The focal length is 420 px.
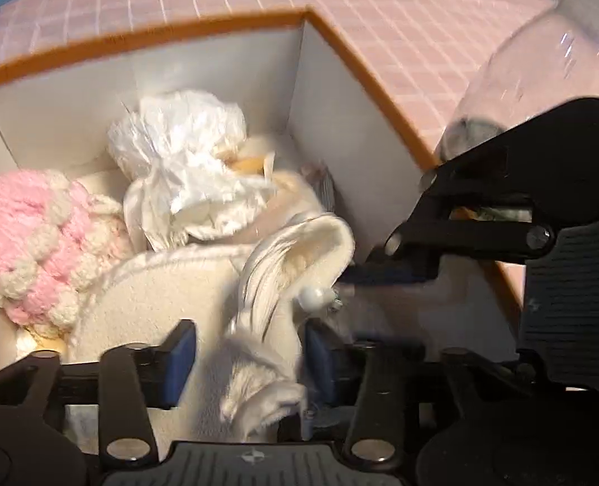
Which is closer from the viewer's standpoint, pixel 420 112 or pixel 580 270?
pixel 580 270

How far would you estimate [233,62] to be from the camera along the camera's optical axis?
235 millimetres

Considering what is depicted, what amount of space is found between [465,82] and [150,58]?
1.123ft

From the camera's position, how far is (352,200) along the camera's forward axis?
0.245 metres

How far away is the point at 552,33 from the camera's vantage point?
0.116m

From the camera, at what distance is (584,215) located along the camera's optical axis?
0.097 meters

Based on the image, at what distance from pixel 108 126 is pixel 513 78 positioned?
224 mm

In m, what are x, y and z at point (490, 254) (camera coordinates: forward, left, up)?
(0.122, -0.060, -0.004)

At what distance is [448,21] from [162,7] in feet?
1.209

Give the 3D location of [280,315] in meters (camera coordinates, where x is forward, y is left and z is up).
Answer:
(0.152, 0.007, -0.027)

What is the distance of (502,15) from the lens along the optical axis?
53.6cm

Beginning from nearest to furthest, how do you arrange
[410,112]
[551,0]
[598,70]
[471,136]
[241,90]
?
1. [598,70]
2. [471,136]
3. [241,90]
4. [410,112]
5. [551,0]

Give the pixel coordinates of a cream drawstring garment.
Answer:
[283, 269]

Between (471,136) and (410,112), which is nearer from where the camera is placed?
(471,136)

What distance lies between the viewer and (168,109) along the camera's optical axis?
224mm

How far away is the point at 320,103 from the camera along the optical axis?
247mm

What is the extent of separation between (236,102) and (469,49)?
353mm

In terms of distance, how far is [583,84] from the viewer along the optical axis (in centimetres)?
11.6
